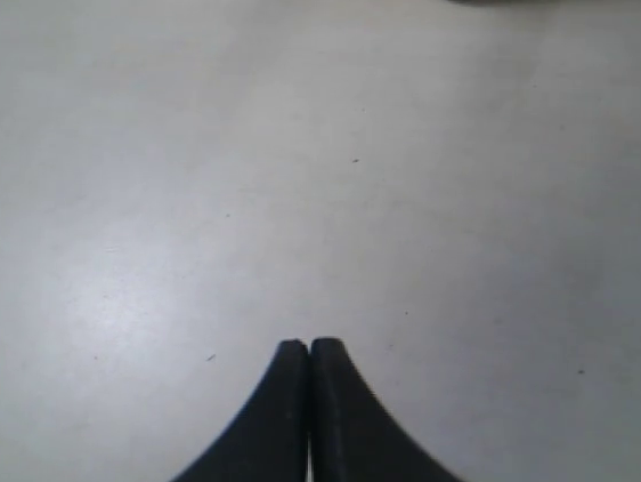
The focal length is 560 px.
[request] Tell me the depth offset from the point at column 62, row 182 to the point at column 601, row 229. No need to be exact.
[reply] about -162 millimeters
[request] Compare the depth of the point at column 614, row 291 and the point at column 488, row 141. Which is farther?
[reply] the point at column 488, row 141
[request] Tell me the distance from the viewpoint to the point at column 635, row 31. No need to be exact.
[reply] about 304 millimeters
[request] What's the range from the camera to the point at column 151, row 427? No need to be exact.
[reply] about 298 millimeters
